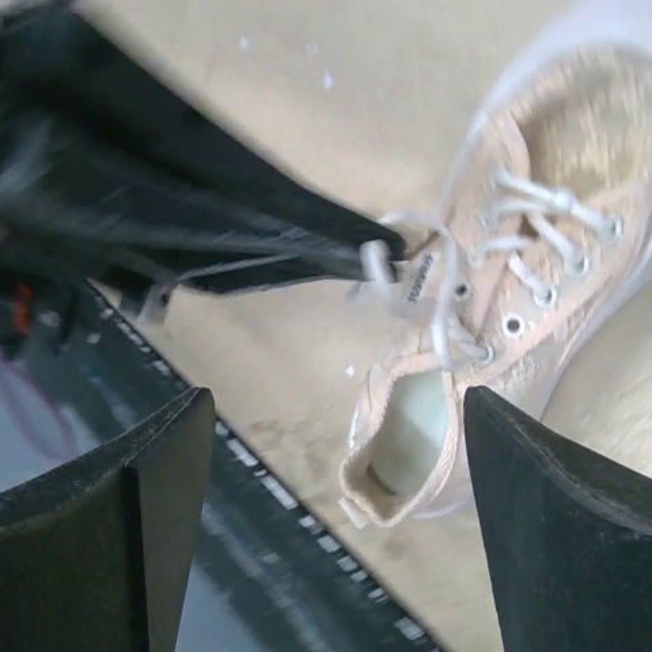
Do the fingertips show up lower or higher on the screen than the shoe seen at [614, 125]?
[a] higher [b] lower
[b] lower
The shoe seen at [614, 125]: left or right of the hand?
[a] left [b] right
[b] right
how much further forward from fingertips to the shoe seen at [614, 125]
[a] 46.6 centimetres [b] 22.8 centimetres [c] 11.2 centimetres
[c] 11.2 centimetres
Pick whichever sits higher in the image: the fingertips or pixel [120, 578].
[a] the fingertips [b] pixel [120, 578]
[a] the fingertips
